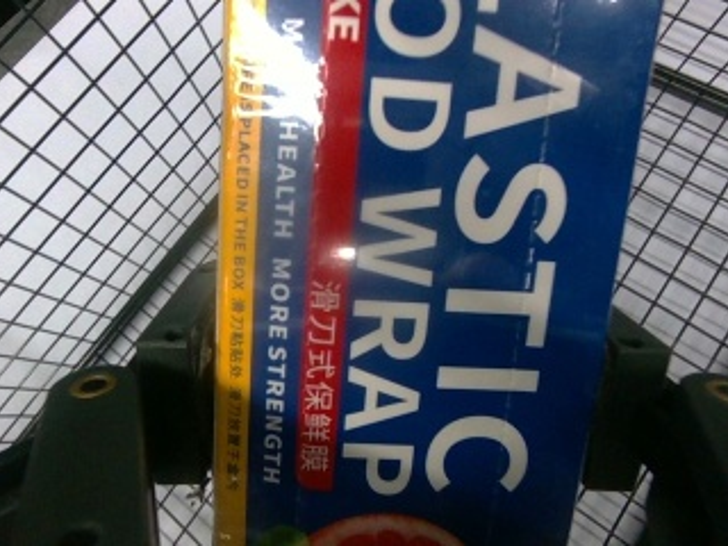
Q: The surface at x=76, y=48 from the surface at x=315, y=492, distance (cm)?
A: ~27.1 cm.
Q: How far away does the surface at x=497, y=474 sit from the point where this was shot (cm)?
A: ~6.3 cm.
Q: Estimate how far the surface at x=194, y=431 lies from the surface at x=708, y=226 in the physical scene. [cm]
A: ~20.6 cm.
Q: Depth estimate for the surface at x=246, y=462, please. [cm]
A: ~6.2 cm.
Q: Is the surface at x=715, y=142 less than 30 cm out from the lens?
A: Yes.
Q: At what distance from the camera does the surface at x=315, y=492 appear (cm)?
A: ~6.2 cm.
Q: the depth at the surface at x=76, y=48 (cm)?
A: ~24.3 cm.
